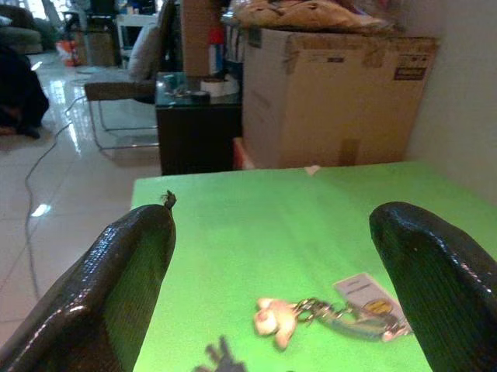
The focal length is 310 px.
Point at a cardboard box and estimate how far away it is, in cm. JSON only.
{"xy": [331, 98], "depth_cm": 62.7}
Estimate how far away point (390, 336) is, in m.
0.305
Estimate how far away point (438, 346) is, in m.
0.070
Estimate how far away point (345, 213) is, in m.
0.511
